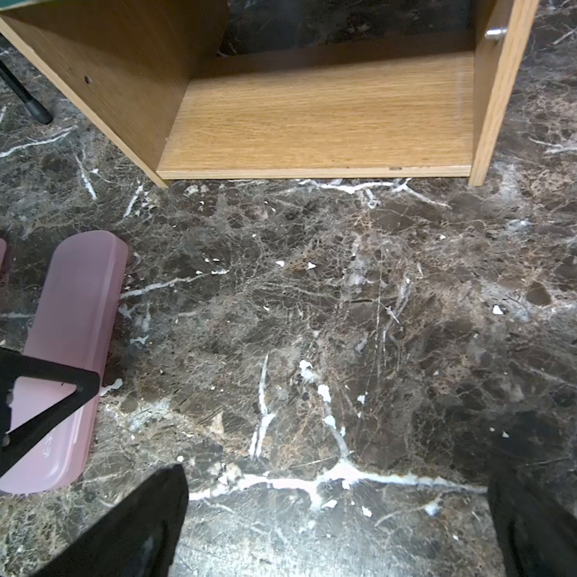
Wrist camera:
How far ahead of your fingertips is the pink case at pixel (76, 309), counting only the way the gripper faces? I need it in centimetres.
About 19.7 centimetres along the axis.
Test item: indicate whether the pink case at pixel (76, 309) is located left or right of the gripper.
That's left.
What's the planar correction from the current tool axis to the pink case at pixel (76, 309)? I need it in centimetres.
It's 23.9 centimetres left and 5.7 centimetres down.
